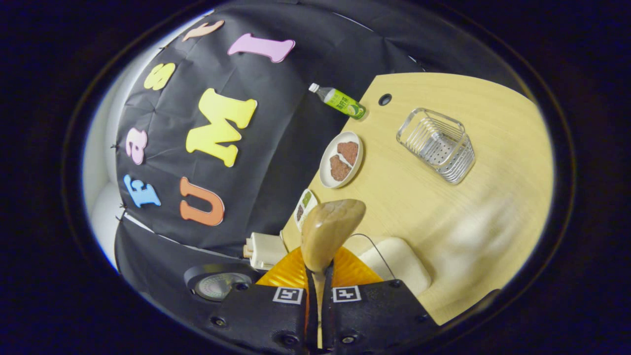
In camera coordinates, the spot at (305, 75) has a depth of 53.5cm.
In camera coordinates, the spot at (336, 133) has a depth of 69.9cm.
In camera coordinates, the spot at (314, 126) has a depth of 66.5cm.
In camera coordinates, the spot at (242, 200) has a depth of 74.8cm.
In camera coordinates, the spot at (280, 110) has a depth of 60.0cm.
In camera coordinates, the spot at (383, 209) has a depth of 33.0cm.
